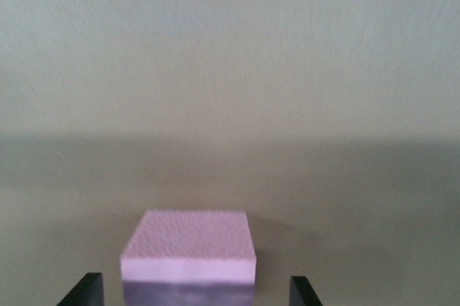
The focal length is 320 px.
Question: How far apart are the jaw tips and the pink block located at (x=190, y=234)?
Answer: 3.2cm

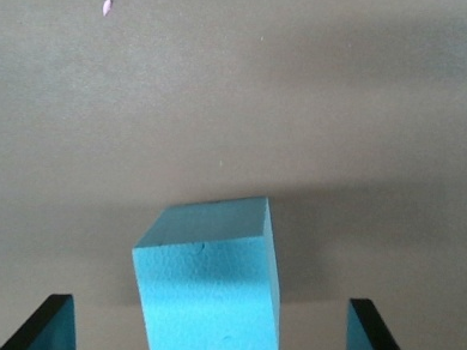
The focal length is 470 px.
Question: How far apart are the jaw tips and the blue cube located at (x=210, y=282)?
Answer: 4.3cm

